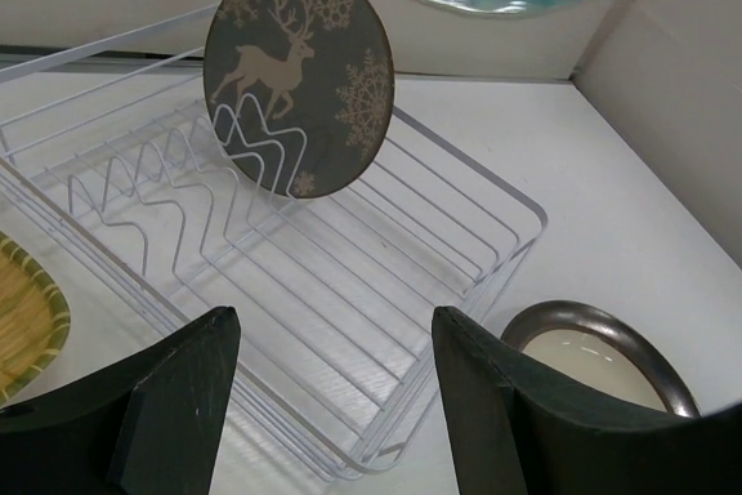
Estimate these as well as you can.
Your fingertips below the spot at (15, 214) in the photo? yes
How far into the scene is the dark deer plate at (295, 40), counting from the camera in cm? about 45.6 cm
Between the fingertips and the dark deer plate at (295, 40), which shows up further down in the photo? the fingertips
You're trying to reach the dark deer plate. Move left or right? left
